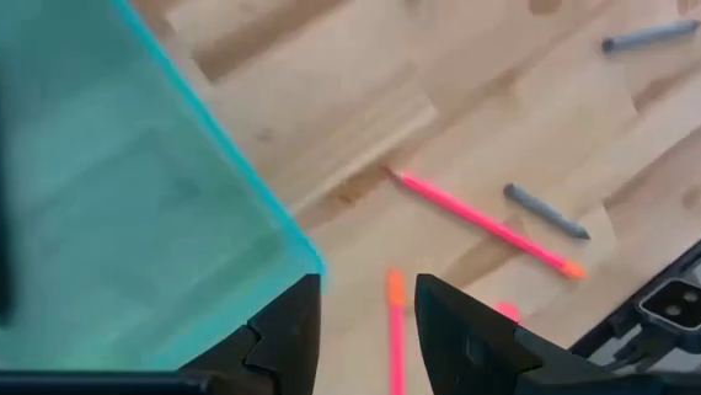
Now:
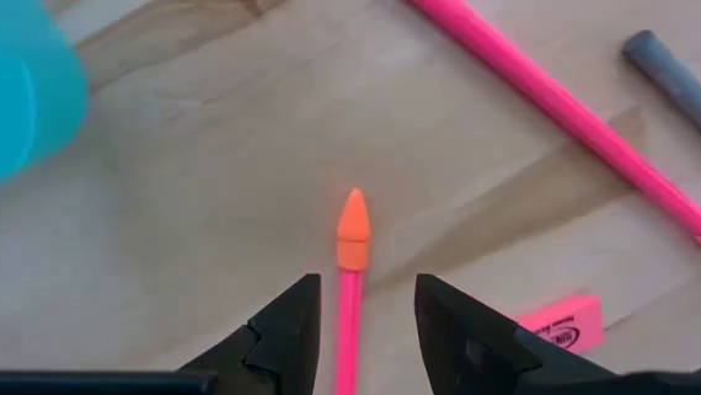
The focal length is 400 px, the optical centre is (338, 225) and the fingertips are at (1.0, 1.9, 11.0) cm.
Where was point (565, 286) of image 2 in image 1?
[498, 300]
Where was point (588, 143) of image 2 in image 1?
[495, 233]
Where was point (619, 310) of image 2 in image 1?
[528, 310]
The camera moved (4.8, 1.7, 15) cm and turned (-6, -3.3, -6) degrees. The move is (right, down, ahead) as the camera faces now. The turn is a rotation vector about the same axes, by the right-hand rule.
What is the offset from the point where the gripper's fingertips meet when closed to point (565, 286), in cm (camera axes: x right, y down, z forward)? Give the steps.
In image 1: (498, 300)
Lens distortion: small
Without the rotation = (498, 300) rotated by (6, 3.3, 6) degrees = (516, 276)
Parallax in x = 516 - 565 = -49 px
Pixels from centre = 516 - 338 = 178 px
Depth = (focal length × move right - pixels from centre × move ahead) / parallax = (400 × 4.8 - 178 × 15) / (-49) = (1920 - 2670) / (-49) = -750 / (-49) = 15.3 cm
Right of the camera = (x - centre x) × depth / focal length = (565 - 338) × 15.3 / 400 = 8.7 cm
Down from the camera = (y - centre y) × depth / focal length = (286 - 225) × 15.3 / 400 = 2.3 cm
From the fingertips = (right, down, depth) - fingertips = (8.7, 2.3, 15.3) - (1.0, 1.9, 11.0) = (7.7, 0.4, 4.3) cm
Between the fingers? no
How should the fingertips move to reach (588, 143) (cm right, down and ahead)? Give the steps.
In image 1: (495, 233)
Lens distortion: small
Without the rotation = (495, 233) rotated by (6, 3.3, 6) degrees = (523, 209)
Parallax in y = 209 - 143 = 66 px
Pixels from centre = 209 - 225 = -16 px
Depth = (focal length × move down - pixels from centre × move ahead) / parallax = (400 × 1.7 - (-16) × 15) / 66 = (680 - (-240)) / 66 = 920 / 66 = 13.9 cm
Right of the camera = (x - centre x) × depth / focal length = (588 - 338) × 13.9 / 400 = 8.7 cm
Down from the camera = (y - centre y) × depth / focal length = (143 - 225) × 13.9 / 400 = -2.8 cm
From the fingertips = (right, down, depth) - fingertips = (8.7, -2.8, 13.9) - (1.0, 1.9, 11.0) = (7.7, -4.7, 2.9) cm
Between the fingers? no
